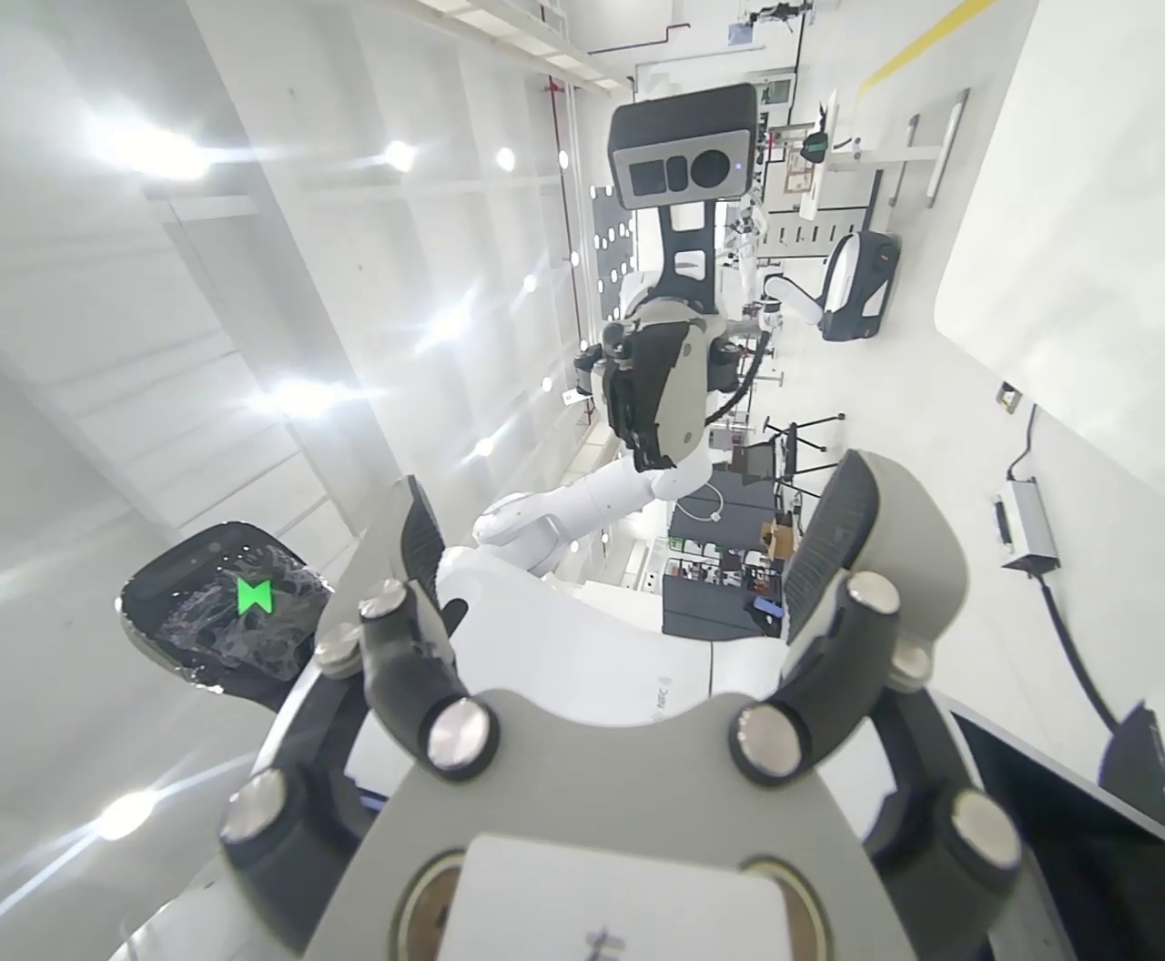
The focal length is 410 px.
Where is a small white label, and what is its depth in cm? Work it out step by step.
Position in the image: (528, 899)
Edges: (455, 898), (782, 898)
Size in the image = 782 − 455 = 327 px
Actual size ≈ 3.7 cm
Depth = focal length × actual size / size in the image = 410 × 3.7 / 327 = 4.6 cm
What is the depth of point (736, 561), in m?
5.511
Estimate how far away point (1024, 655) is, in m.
1.204
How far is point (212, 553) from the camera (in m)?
0.498
